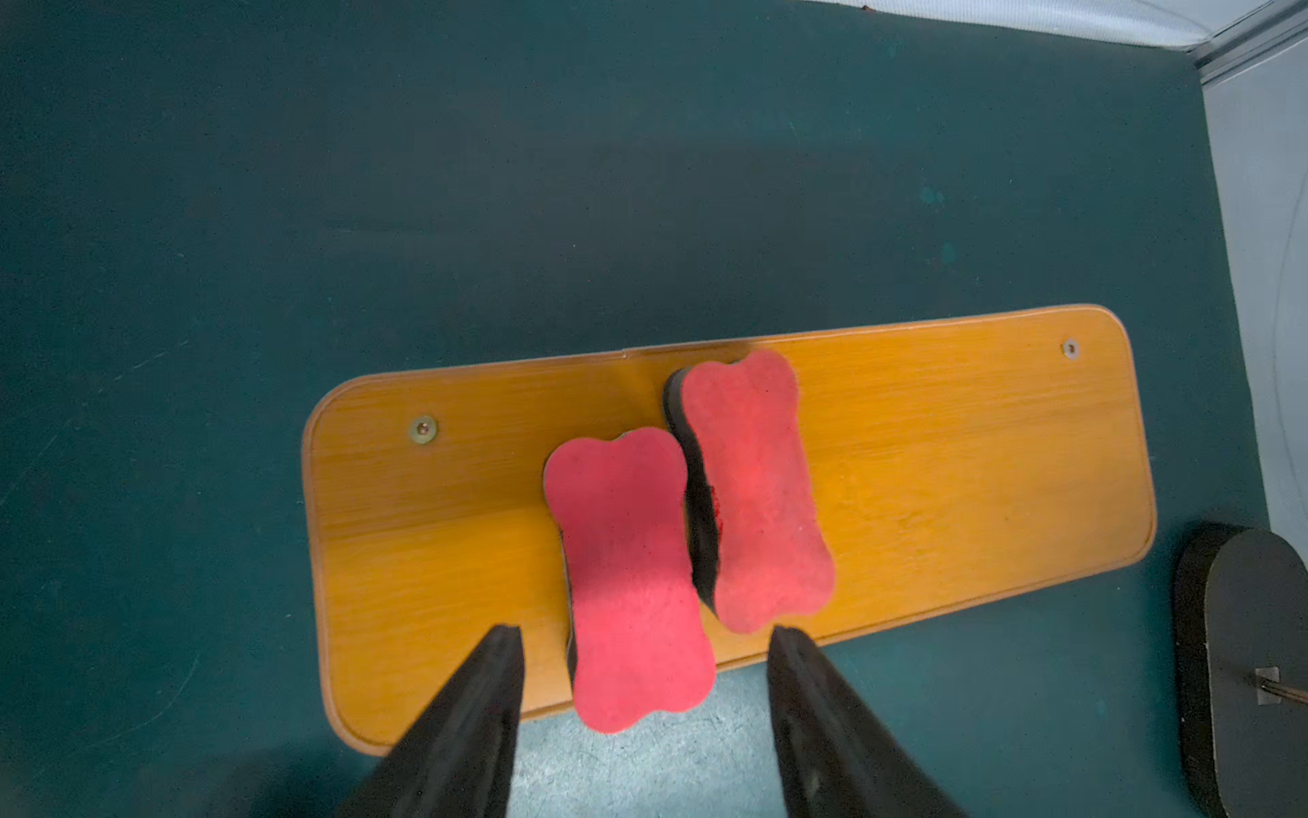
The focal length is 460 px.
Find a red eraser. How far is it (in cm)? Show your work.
Position in the image: (642, 666)
Endpoints: (569, 589), (690, 571)
Size in pixels = √((690 - 569)² + (589 - 571)²) = 122 px
True size ≈ 3.2 cm
Depth = focal length × true size / size in pixels = 460 × 3.2 / 122 = 12.1 cm
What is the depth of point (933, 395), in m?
0.203
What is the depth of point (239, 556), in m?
0.239
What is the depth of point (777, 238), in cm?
30.9
